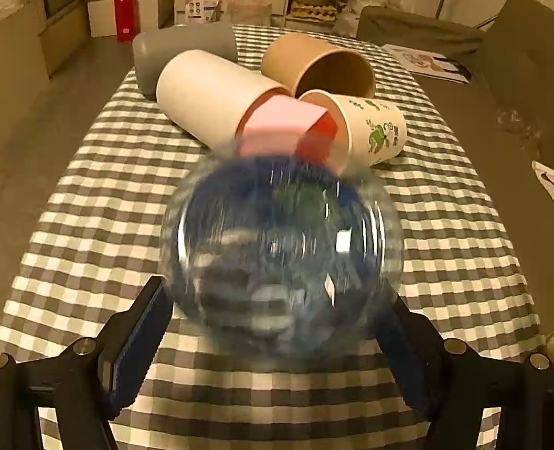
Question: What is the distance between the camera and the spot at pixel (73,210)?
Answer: 20.4 cm.

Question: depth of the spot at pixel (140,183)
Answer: 22.9 cm.

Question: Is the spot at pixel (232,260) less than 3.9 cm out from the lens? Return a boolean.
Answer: False

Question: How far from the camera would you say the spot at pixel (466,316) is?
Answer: 19.4 cm.

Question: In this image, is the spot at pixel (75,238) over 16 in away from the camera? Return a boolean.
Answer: False

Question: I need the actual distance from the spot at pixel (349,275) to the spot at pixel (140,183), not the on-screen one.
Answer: 19.1 cm.

